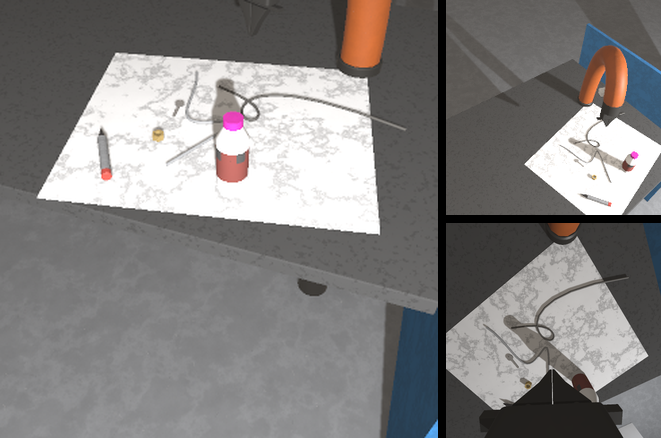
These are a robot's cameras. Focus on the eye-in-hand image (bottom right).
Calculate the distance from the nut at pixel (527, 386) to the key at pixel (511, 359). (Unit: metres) 0.10 m
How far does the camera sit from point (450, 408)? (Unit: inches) 13 in
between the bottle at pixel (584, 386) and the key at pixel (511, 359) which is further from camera The key
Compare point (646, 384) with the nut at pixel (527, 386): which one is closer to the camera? The nut at pixel (527, 386)
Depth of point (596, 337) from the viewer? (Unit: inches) 11 in
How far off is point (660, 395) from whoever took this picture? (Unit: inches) 51 in
